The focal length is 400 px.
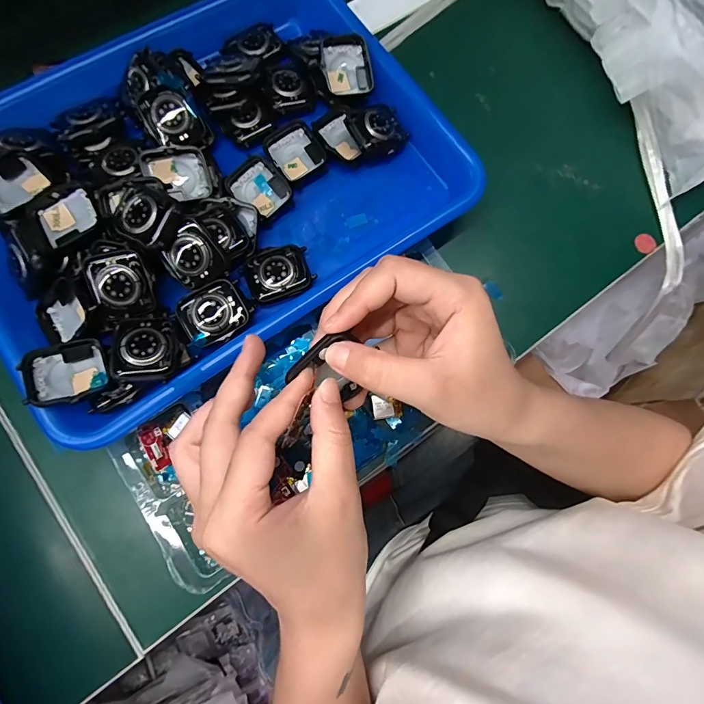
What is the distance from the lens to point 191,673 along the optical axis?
2.135ft

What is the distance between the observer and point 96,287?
24.1 cm

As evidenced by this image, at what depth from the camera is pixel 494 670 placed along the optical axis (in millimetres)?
201

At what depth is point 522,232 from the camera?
1.045 ft

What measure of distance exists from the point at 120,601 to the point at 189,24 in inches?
16.92

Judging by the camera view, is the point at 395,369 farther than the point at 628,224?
No

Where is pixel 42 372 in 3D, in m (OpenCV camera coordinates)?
(-0.183, 0.012, 0.234)

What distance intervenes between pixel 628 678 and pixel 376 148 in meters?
0.32

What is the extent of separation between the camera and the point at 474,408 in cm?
18.9

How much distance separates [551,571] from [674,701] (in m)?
0.07

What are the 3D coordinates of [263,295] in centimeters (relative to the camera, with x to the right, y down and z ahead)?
(-6.0, -3.8, 26.8)

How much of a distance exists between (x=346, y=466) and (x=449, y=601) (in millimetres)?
167

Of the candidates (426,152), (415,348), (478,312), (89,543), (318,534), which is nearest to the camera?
(318,534)

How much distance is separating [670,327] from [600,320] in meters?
0.11

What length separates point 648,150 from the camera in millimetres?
323

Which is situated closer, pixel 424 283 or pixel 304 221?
pixel 424 283

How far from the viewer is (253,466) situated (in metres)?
0.17

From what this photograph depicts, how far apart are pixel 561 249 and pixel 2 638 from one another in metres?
0.47

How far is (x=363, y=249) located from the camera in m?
0.29

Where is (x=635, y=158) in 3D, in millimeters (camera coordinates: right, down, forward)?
(236, -161, 330)

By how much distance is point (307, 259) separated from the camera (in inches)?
11.08

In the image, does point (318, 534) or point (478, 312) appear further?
point (478, 312)

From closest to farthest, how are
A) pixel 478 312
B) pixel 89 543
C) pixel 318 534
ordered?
pixel 318 534 → pixel 478 312 → pixel 89 543
